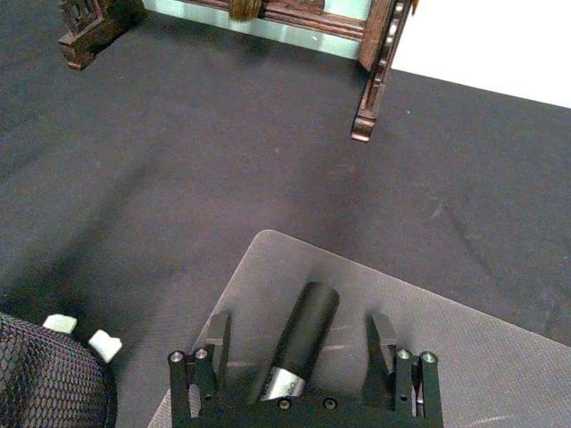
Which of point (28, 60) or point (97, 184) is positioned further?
point (28, 60)

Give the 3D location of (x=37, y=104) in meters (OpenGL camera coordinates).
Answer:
(-0.196, 0.088, -0.278)

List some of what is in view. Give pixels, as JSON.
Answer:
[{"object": "water-based marker", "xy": [309, 329]}]

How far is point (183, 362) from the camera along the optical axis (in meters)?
0.14

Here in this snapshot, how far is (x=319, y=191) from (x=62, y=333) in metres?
0.17

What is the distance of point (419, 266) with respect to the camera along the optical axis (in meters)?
0.20

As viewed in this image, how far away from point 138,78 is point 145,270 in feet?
0.60

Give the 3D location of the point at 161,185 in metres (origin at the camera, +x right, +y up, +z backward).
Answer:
(-0.081, 0.019, -0.235)

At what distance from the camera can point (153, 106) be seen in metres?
0.28

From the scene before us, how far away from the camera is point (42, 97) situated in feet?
0.93

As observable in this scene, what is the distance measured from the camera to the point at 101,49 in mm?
315

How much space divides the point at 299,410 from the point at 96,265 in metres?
0.15

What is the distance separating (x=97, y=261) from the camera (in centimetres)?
20.2

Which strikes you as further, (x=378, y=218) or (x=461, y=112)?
(x=461, y=112)

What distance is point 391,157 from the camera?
0.831 ft

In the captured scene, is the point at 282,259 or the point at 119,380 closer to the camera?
the point at 119,380

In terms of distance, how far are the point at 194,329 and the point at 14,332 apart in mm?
83

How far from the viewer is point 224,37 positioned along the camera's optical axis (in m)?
0.33
